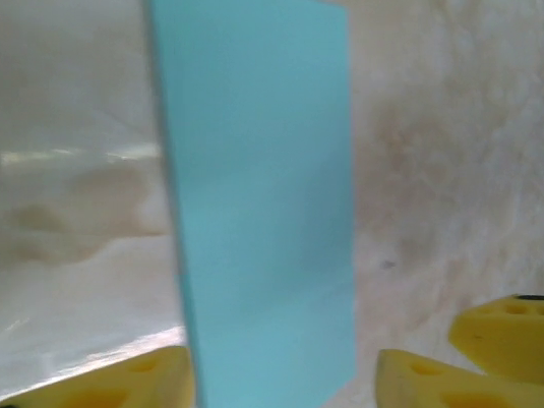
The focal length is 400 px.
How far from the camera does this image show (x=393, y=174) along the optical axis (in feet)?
0.725

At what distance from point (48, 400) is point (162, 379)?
1.9 centimetres

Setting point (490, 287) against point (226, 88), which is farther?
point (490, 287)

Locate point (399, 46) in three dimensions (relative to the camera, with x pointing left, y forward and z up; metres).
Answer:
(-0.067, 0.210, 0.082)

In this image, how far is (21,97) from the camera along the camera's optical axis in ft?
0.362

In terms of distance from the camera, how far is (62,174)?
119 mm

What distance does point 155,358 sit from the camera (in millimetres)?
82

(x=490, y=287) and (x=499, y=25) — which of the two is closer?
(x=499, y=25)

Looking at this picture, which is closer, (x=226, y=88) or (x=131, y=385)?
(x=131, y=385)

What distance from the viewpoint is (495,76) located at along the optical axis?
0.935 ft

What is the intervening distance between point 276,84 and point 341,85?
0.039m

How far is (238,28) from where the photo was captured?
150 mm

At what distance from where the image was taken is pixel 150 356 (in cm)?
8.4

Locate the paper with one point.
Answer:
(268, 229)

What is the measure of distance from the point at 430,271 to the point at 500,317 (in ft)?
0.329

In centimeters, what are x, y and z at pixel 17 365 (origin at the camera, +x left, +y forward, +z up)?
(7.5, 11.7, -4.8)

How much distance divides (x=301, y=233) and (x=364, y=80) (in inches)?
3.20

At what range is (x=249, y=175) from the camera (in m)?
0.160
